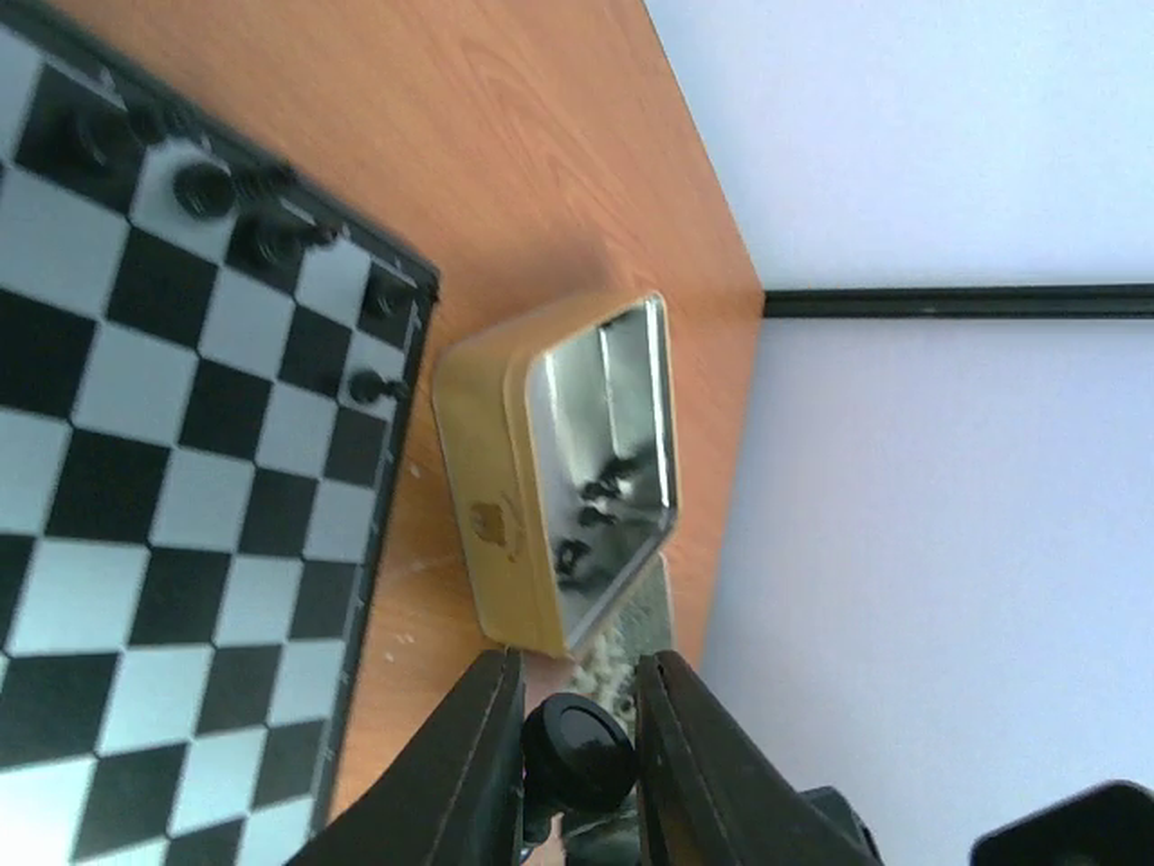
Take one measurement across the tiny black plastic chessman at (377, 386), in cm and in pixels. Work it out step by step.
Real size ≈ 2.6 cm
Edges: (348, 386), (406, 386)
Size in the image = 406 − 348 = 58 px
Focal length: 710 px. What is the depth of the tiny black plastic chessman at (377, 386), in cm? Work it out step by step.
Distance from the camera = focal length × real size ÷ size in the image = 710 × 2.6 ÷ 58 = 31.8 cm
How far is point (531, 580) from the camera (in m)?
0.38
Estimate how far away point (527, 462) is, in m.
0.35
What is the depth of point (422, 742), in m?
0.07
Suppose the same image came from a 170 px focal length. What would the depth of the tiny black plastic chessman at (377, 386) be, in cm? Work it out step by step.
Distance from the camera = focal length × real size ÷ size in the image = 170 × 2.6 ÷ 58 = 7.6 cm
